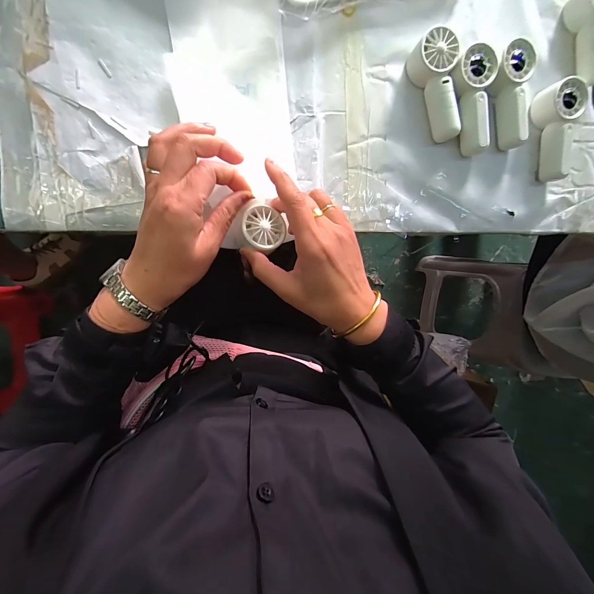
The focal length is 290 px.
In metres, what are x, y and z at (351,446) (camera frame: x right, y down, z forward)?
(0.041, 0.111, 0.217)

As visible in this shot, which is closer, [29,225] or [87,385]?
[87,385]

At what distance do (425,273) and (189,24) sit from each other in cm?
97.6

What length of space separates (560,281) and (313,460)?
68.5cm

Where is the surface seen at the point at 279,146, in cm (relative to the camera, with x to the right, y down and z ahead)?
(-2.1, -17.1, 33.2)

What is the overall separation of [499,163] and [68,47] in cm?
50.5

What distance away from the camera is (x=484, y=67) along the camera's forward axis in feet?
1.079

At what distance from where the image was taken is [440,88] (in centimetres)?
32.6

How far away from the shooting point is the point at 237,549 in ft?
0.483

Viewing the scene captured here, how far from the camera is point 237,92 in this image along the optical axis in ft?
1.053

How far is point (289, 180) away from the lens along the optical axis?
25.7 centimetres

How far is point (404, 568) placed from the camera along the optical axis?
0.161 metres

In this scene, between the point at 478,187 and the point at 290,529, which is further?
the point at 478,187

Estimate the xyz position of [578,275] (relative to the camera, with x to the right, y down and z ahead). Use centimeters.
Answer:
(55.8, -4.2, 57.8)

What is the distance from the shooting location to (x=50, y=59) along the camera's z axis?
0.296 metres

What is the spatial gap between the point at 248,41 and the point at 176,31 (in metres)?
0.075

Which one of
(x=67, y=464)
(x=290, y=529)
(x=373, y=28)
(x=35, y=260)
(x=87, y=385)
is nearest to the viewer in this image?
(x=290, y=529)

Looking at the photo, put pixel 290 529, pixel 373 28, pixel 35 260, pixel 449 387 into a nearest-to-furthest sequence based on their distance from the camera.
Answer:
pixel 290 529, pixel 449 387, pixel 373 28, pixel 35 260

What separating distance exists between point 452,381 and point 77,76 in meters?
0.499

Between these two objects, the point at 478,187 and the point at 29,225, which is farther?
the point at 478,187

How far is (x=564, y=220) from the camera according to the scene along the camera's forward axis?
399 millimetres

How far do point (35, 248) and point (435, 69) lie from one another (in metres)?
1.105

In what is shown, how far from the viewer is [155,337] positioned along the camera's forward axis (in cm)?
30.6
